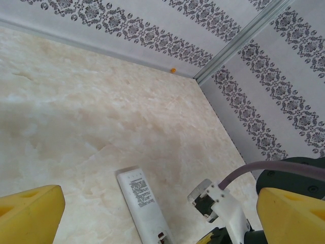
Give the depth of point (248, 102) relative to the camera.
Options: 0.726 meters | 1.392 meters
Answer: 0.726 meters
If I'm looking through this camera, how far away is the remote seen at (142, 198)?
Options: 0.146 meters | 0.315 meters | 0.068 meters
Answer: 0.315 meters
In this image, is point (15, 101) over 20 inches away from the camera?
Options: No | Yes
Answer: No
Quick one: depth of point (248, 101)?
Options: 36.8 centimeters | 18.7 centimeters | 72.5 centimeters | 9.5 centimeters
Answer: 72.5 centimeters
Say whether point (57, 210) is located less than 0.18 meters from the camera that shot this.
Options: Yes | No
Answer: Yes
